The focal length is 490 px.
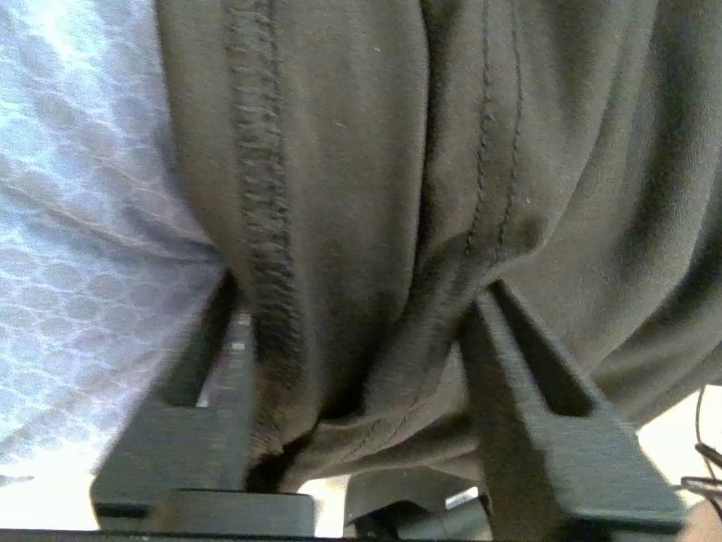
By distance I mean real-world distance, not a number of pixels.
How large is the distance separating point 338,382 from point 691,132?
0.344ft

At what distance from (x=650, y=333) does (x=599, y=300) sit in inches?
1.37

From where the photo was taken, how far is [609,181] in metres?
0.125

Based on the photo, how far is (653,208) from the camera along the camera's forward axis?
13.3 cm

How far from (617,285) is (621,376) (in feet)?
0.164

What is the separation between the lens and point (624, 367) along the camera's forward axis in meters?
0.170

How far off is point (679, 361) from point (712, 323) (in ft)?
0.063

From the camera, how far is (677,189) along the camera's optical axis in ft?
0.425

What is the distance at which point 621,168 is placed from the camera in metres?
0.126

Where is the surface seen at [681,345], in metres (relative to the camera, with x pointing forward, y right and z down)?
(0.163, 0.101, 0.023)

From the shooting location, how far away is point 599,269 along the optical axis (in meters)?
0.137

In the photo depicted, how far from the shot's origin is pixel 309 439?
13.4 centimetres

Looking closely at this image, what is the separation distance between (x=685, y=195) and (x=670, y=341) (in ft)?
0.176

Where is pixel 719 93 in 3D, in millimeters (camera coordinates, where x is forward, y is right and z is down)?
(124, 84, -42)

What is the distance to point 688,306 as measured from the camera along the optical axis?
0.512 ft

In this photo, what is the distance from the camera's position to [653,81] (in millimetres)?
124

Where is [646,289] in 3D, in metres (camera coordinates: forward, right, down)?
(0.138, 0.076, 0.005)
